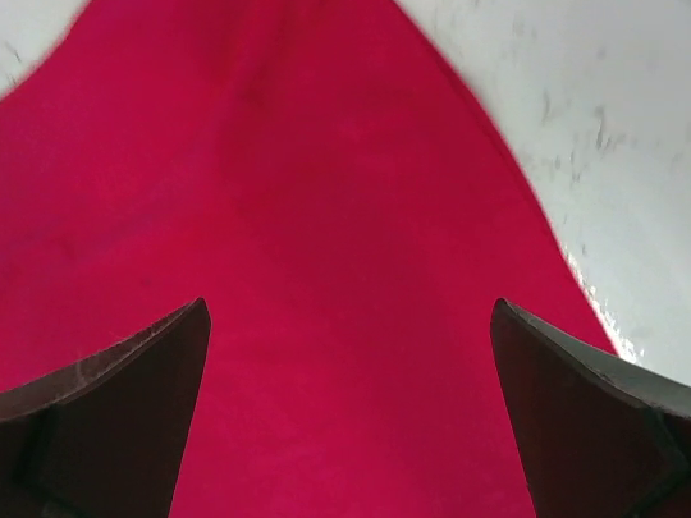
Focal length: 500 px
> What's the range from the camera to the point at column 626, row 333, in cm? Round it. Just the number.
28
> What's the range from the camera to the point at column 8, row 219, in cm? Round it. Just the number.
39
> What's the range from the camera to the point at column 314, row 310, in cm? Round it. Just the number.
33
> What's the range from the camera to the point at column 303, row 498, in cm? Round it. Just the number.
35
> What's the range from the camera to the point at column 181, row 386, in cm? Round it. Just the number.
13
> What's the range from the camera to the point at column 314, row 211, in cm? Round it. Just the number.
32
